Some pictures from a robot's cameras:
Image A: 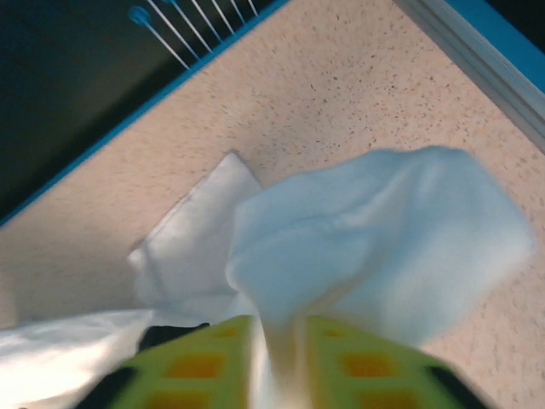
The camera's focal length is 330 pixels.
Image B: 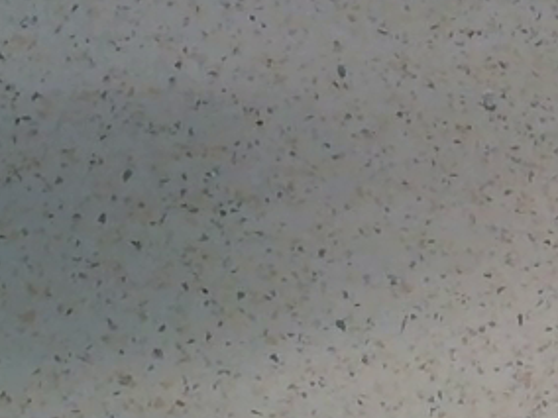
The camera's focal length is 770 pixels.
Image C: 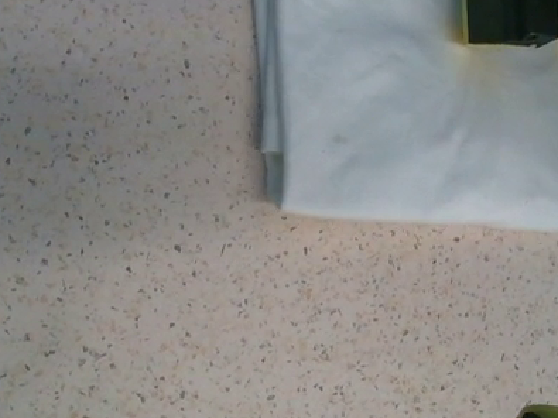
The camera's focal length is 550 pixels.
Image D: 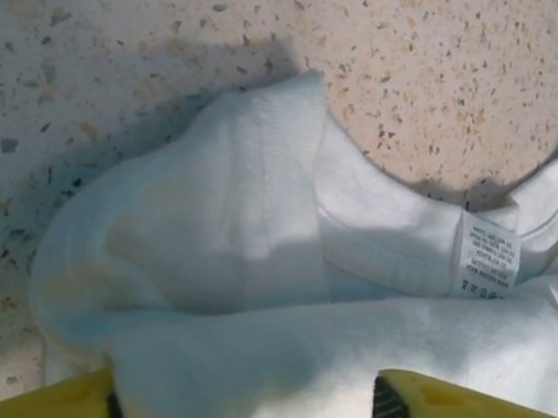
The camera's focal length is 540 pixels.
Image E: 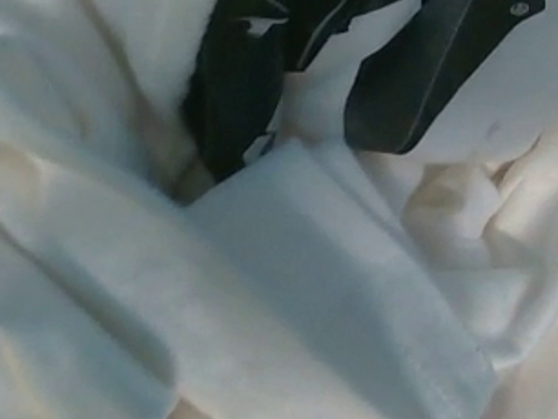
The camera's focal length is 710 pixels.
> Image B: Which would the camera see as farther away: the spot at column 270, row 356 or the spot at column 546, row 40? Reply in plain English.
The spot at column 546, row 40 sits farther back.
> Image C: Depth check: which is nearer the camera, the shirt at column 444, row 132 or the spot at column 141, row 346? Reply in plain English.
Should be the spot at column 141, row 346.
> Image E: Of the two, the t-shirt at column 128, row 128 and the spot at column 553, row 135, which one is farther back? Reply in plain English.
The spot at column 553, row 135, I'd say.
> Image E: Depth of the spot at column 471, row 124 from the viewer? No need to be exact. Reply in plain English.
Roughly 146 millimeters from the viewpoint.
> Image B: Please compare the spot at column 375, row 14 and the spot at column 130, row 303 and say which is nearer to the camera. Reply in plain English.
The spot at column 130, row 303 sits closer.
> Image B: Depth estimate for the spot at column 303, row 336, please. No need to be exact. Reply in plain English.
It's about 285 millimeters away.
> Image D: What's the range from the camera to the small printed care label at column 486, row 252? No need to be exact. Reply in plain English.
The camera is 170 millimeters from the small printed care label at column 486, row 252.
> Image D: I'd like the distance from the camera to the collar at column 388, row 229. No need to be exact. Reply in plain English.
148 millimeters or so.
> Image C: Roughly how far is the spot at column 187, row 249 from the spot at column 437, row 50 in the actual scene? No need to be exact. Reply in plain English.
Around 206 millimeters, point to point.
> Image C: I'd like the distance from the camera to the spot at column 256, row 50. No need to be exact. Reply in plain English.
The spot at column 256, row 50 sits about 329 millimeters away.
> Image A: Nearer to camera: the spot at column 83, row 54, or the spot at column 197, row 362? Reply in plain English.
It's the spot at column 197, row 362.
